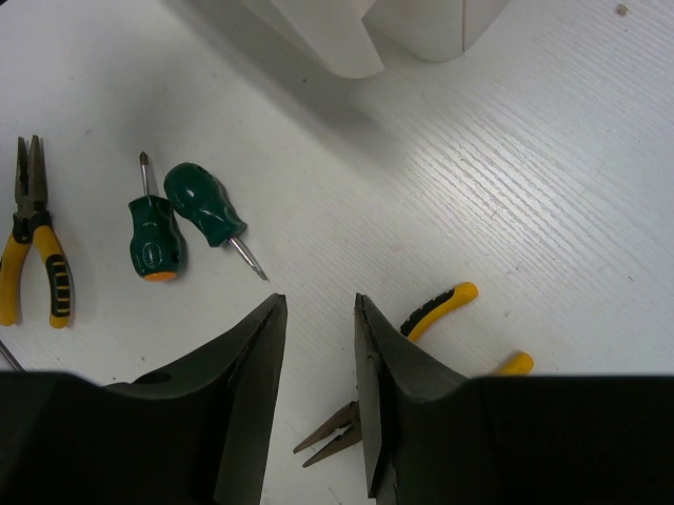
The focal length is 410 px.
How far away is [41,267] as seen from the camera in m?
0.350

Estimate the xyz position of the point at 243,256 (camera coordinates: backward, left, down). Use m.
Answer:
(-0.292, 0.066, -0.002)

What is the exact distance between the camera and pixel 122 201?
32.4 centimetres

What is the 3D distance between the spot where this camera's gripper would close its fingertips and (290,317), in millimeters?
141

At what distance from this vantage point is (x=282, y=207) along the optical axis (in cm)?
28.5

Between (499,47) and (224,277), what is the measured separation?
0.765 feet

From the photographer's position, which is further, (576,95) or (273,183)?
(273,183)

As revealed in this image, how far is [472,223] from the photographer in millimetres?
250

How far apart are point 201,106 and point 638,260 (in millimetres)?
299

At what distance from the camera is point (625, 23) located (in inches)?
8.84

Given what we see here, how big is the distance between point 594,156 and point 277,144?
7.70 inches

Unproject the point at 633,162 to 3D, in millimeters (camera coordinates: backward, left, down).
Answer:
(-225, -164, -53)

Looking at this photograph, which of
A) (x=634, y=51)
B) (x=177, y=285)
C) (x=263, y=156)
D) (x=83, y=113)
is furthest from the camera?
(x=83, y=113)

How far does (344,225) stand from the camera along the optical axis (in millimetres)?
273

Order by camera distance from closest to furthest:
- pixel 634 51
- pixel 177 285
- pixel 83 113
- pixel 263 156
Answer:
pixel 634 51 → pixel 263 156 → pixel 177 285 → pixel 83 113

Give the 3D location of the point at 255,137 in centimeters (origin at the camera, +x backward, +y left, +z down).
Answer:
(-28.9, 5.8, -8.5)

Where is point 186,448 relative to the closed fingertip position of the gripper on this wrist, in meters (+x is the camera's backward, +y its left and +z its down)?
(0.093, 0.014, 0.010)

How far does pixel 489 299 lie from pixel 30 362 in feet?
1.259

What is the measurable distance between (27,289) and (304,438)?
275mm

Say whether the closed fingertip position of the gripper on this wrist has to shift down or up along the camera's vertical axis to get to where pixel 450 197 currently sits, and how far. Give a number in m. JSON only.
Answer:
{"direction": "up", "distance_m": 0.054}

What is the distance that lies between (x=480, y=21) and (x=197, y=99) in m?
0.198

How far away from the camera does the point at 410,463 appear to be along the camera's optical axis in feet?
0.197

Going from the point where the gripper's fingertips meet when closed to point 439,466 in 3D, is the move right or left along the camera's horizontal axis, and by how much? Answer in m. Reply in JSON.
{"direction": "right", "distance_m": 0.018}

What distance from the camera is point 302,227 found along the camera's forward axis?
281 millimetres

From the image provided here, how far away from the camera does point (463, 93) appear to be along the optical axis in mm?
249
